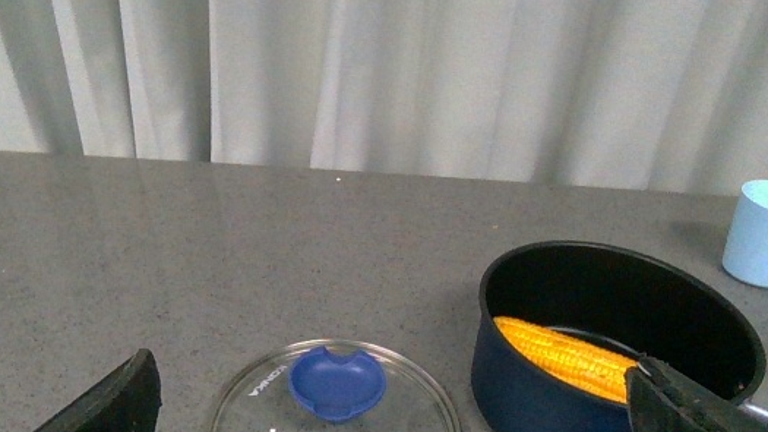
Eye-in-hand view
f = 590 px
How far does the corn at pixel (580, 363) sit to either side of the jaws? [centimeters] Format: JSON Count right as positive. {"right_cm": 14.5}
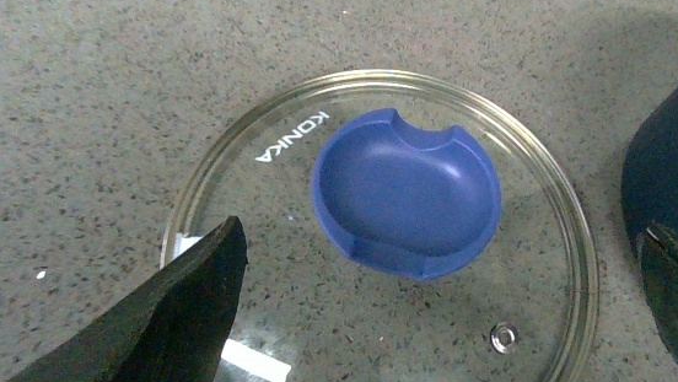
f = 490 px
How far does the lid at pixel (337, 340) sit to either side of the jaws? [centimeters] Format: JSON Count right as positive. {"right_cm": -2.8}
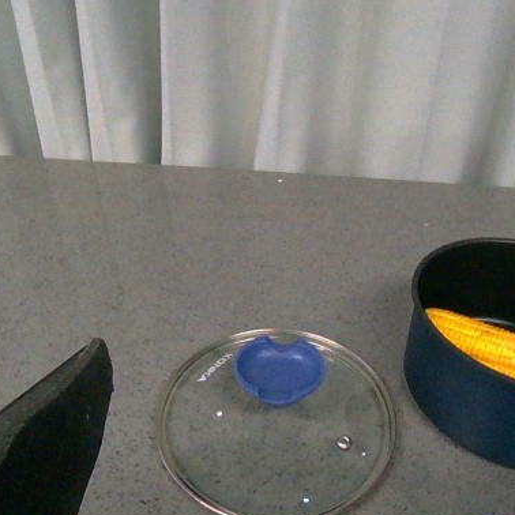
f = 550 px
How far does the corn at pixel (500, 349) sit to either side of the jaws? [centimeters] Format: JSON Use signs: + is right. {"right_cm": 14.5}
